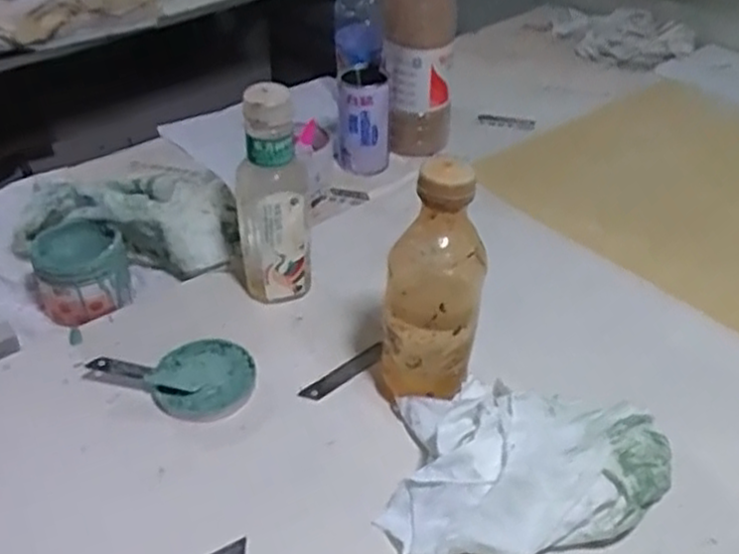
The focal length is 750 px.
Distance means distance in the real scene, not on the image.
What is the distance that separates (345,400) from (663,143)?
601 mm

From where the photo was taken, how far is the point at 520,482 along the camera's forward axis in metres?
0.507

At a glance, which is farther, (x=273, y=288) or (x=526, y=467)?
(x=273, y=288)

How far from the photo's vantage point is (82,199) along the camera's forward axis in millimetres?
726

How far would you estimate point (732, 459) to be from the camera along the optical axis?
1.919ft

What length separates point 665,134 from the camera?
99.6 centimetres

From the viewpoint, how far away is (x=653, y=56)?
1.182 metres

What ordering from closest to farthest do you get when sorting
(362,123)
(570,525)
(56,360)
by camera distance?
(570,525)
(56,360)
(362,123)

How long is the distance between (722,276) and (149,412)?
1.893 ft

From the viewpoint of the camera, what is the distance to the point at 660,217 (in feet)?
2.788

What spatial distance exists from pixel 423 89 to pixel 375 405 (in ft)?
1.500

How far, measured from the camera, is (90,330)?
679mm

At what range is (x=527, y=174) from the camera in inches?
35.79

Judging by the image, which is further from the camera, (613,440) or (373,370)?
(373,370)

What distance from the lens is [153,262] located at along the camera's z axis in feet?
2.553

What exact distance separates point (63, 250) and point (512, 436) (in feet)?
1.519

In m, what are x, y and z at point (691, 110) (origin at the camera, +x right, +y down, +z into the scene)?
(0.448, -0.231, 1.046)

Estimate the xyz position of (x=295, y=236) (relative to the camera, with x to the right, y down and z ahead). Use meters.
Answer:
(-0.066, -0.036, 0.670)

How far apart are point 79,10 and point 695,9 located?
3.452ft

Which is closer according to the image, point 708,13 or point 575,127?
point 575,127

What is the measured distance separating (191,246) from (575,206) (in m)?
0.425

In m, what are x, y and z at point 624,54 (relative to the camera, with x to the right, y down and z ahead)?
(0.404, -0.354, 1.196)

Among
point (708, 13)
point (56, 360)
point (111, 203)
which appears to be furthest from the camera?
point (708, 13)
